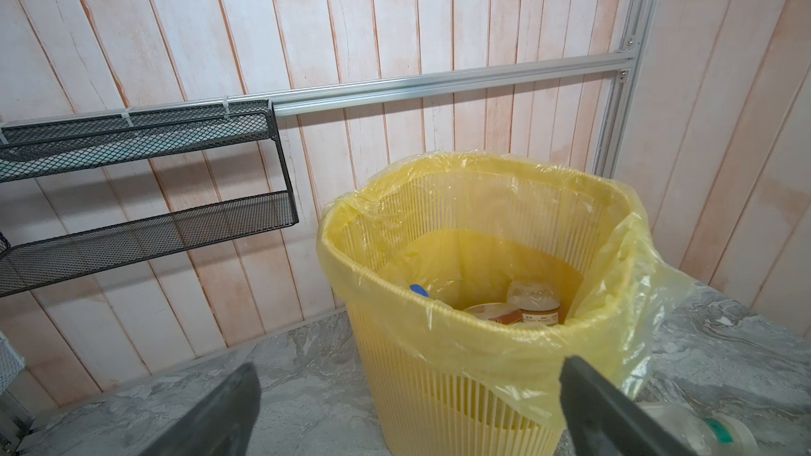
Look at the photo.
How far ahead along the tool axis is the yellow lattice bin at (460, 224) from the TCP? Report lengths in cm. About 30 centimeters.
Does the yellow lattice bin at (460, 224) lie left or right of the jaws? Right.
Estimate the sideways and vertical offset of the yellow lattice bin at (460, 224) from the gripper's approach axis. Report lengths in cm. 7 centimeters to the right, then 13 centimeters down.
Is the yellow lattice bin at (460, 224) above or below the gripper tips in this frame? Above.
